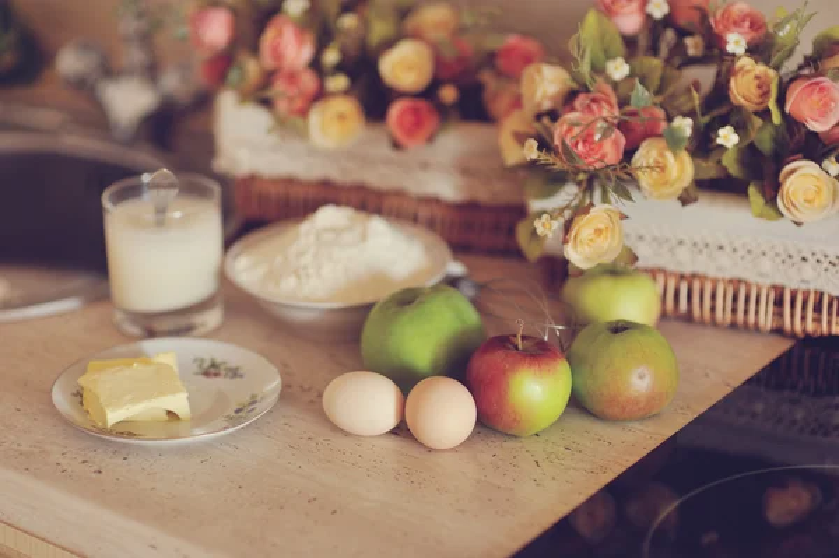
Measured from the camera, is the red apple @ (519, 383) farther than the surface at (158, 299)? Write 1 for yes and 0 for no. 0
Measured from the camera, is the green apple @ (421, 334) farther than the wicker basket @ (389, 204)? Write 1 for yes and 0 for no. 0
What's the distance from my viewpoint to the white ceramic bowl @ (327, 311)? 107.7 cm
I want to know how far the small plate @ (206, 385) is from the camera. 103.2 cm
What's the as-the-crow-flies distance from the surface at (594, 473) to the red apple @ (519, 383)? 7.5 cm
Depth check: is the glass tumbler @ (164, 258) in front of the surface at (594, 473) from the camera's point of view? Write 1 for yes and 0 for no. 0
